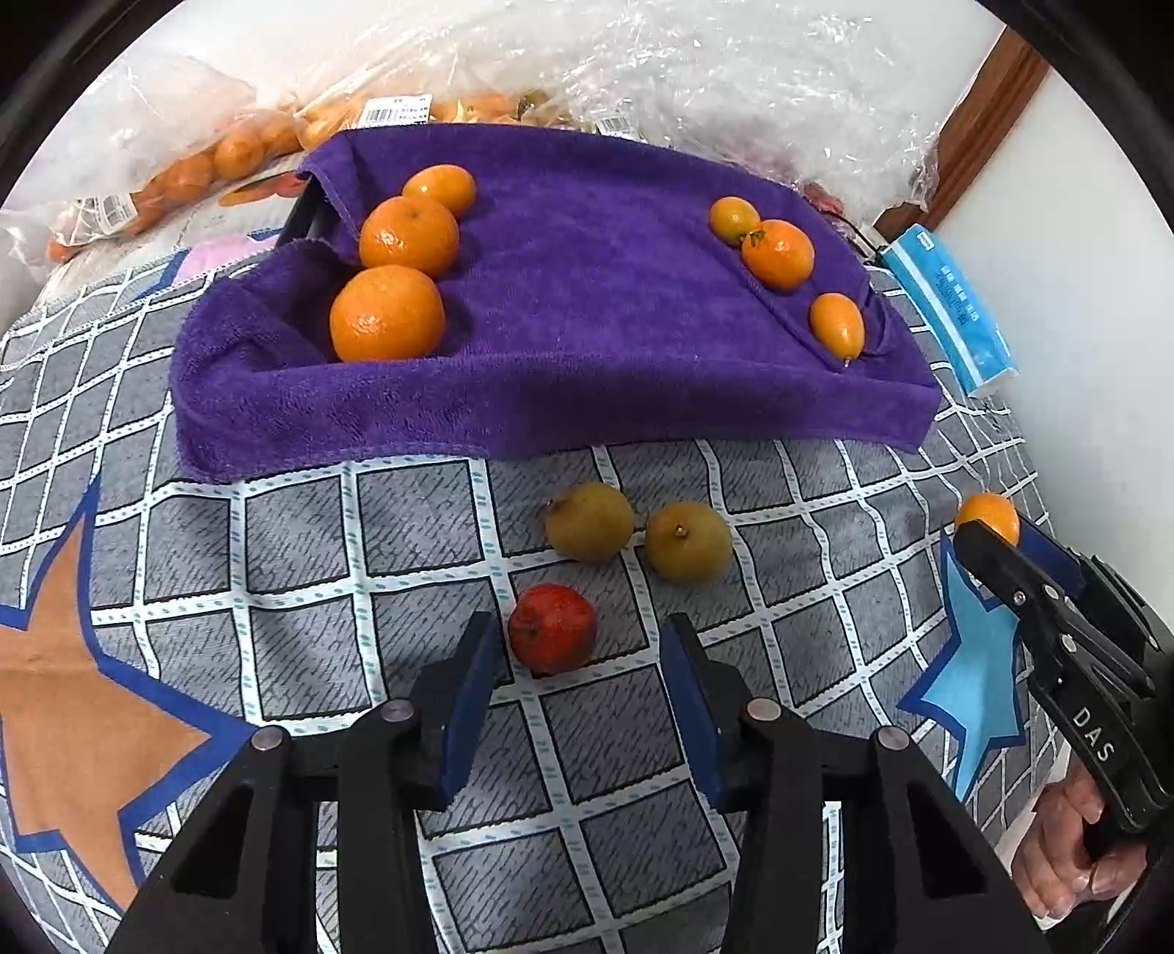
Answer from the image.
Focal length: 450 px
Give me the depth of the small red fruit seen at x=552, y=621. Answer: It's roughly 11.1 cm from the lens.
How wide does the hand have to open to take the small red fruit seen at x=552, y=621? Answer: Around 2.3 cm across.
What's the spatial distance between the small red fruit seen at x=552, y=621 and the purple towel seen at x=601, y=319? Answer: Estimated: 12.8 cm.
